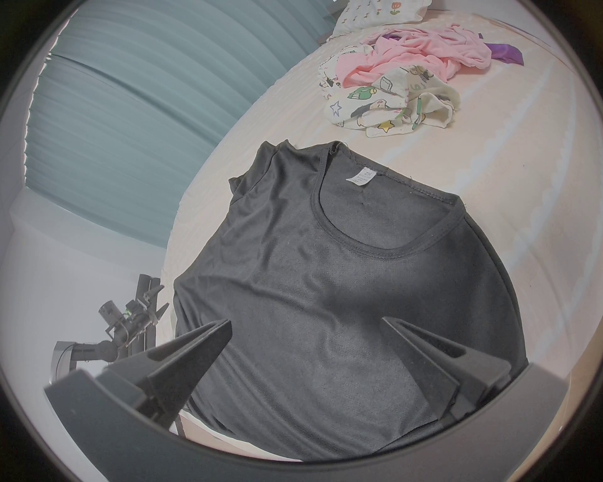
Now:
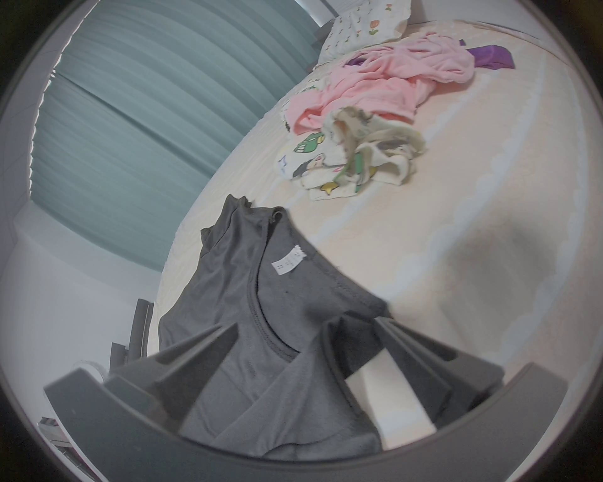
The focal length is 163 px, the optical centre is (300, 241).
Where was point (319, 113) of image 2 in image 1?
[369, 71]
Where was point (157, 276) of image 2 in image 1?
[160, 249]
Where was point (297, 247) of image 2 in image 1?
[366, 168]
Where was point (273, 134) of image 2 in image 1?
[299, 95]
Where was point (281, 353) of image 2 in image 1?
[365, 256]
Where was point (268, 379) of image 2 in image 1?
[352, 287]
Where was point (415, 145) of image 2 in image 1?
[454, 102]
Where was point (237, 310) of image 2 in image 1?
[296, 236]
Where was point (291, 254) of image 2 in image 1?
[362, 173]
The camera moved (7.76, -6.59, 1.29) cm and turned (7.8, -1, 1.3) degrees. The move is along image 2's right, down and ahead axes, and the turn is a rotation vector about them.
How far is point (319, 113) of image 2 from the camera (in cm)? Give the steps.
Match in image 1: (369, 71)
Lens distortion: too large to triangulate
Depth by eye ≈ 18.2 cm
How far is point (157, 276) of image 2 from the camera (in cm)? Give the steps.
Match in image 1: (160, 249)
Lens distortion: too large to triangulate
Depth by eye ≈ 201.9 cm
